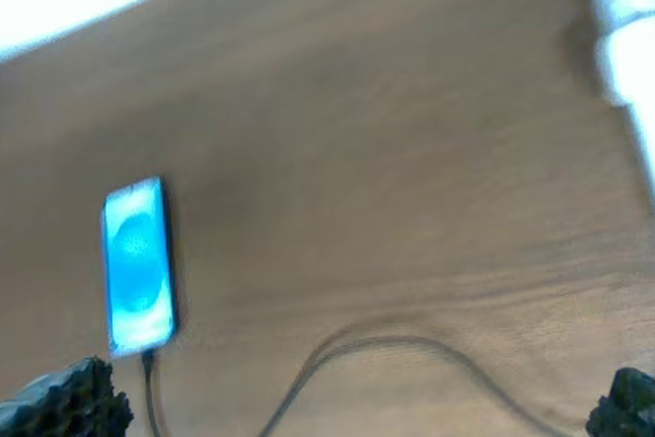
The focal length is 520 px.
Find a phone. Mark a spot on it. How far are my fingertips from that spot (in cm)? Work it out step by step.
Where the fingertips would meet: pixel (363, 389), depth ≈ 9.5 cm
Phone: pixel (135, 225), depth ≈ 50.7 cm
Ahead = object depth − fingertip depth = 50.7 − 9.5 = 41.2 cm
Right of the fingertips ≈ -22.6 cm
Down from the fingertips ≈ -1.0 cm
Total distance = √(ahead² + right² + down²) = √(41.2² + (-22.6)² + (-1.0)²) = 47.0 cm
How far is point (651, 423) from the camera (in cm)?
7.9
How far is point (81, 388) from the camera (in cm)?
8.3
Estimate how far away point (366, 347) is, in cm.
41.5
